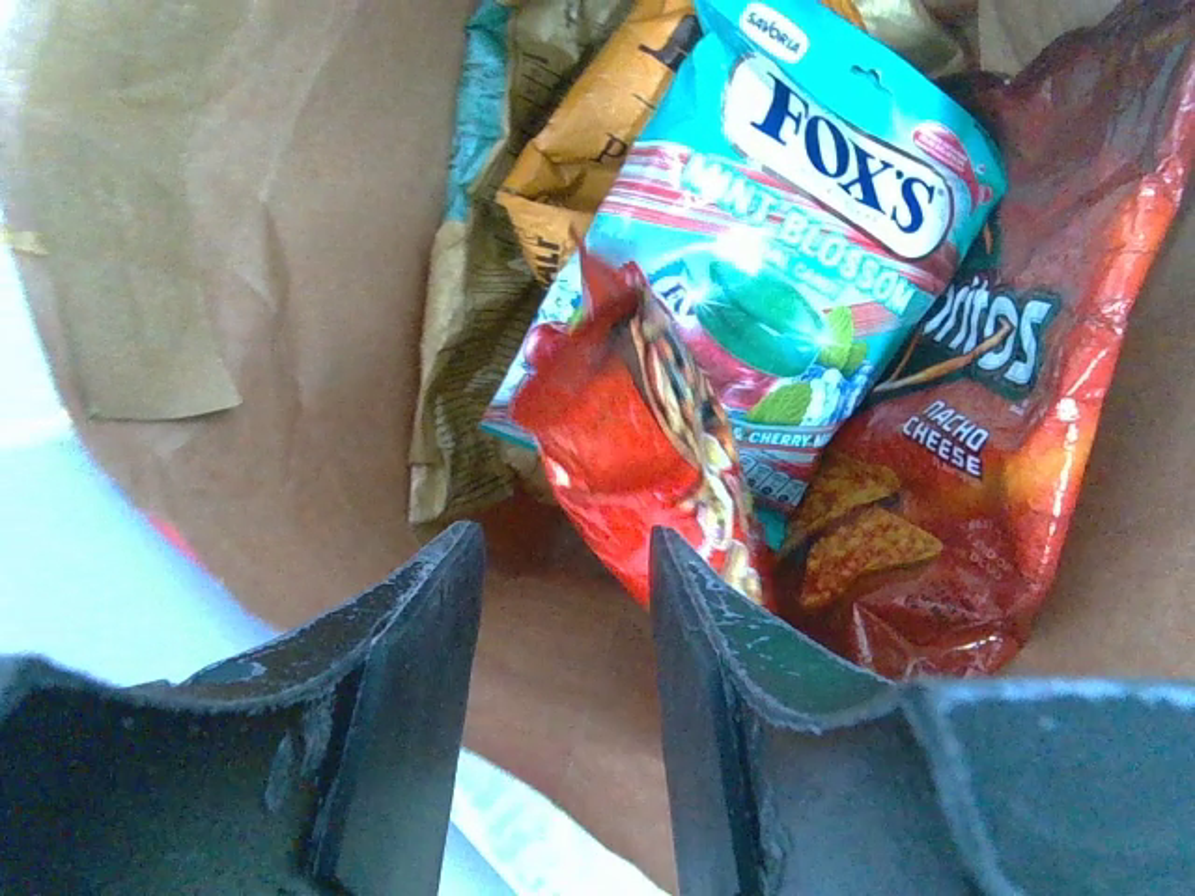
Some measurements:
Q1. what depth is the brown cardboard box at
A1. 22.9 cm

